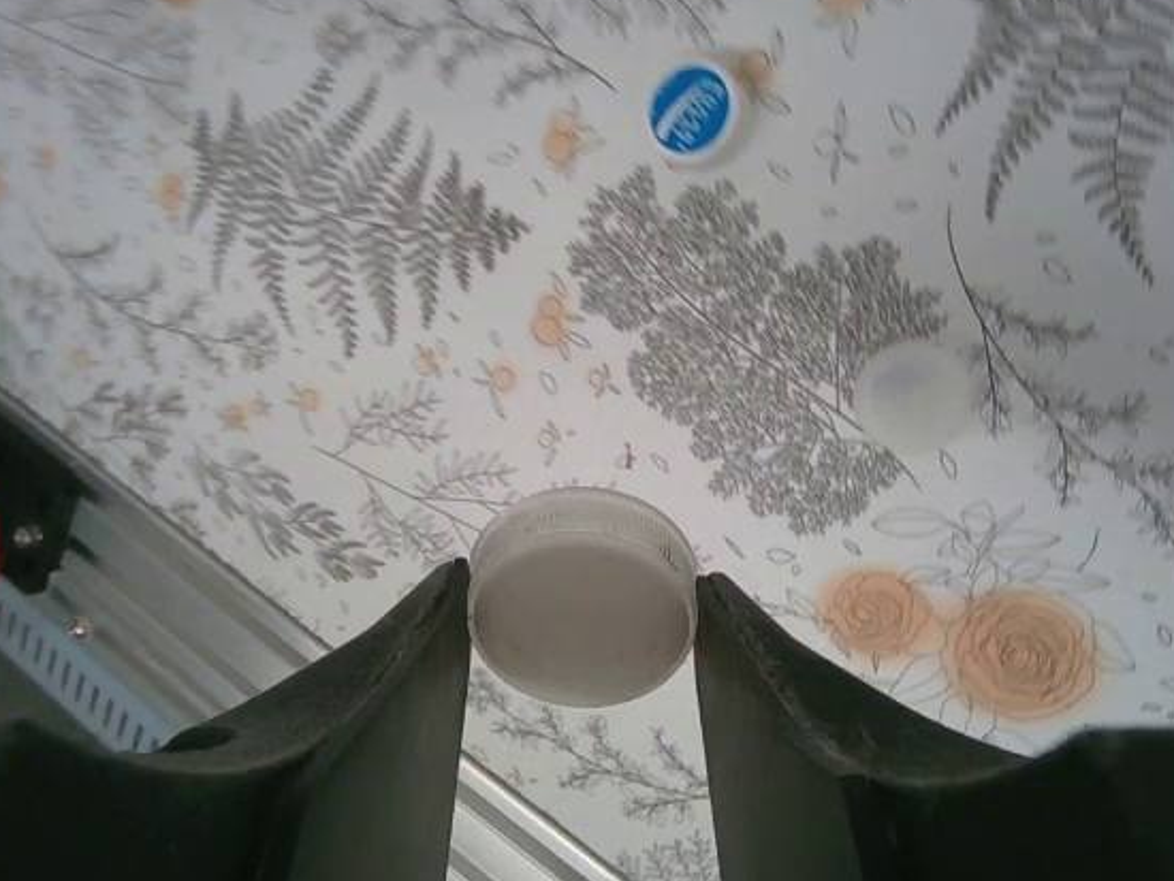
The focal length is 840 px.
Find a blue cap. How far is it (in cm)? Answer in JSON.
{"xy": [694, 109], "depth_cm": 24.2}
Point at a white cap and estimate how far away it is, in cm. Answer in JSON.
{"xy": [581, 577], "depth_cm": 13.4}
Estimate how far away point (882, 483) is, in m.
0.251
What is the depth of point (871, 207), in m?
0.241
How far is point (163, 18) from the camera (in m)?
0.335
